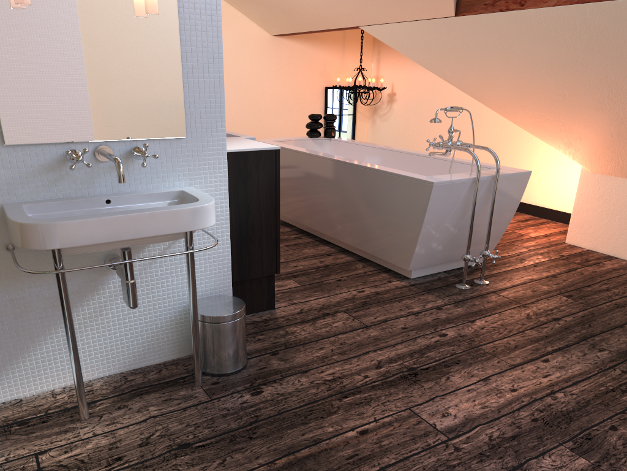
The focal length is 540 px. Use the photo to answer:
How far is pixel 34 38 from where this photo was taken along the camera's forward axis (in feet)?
5.56

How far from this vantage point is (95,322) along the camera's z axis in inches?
83.0

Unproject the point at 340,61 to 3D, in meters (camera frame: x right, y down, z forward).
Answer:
(0.31, -2.27, 6.28)

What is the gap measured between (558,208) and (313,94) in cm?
298

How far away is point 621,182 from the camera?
3.69 metres

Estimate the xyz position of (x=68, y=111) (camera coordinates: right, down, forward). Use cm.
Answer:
(-81, -48, 180)

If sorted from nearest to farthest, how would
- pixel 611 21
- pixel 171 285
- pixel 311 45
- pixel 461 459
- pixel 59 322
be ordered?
1. pixel 461 459
2. pixel 59 322
3. pixel 171 285
4. pixel 611 21
5. pixel 311 45

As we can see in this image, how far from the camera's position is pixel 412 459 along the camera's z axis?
1.78m

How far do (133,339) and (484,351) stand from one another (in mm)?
1536

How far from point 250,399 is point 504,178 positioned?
1985mm

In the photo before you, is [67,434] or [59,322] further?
[59,322]

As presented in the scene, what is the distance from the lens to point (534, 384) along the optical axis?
2210 millimetres

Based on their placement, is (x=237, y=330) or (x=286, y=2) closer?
(x=237, y=330)

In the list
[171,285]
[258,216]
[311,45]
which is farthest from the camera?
[311,45]

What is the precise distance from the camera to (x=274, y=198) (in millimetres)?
2628

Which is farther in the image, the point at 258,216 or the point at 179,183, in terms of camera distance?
the point at 258,216

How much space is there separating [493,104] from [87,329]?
3.29 metres

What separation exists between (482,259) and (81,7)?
2449 millimetres

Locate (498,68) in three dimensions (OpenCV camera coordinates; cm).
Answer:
(128, -130, 375)

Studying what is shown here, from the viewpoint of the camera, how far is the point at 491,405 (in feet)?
6.80

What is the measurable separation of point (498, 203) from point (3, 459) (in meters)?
2.75

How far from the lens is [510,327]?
2.71 m

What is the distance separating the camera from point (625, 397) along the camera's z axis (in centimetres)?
214
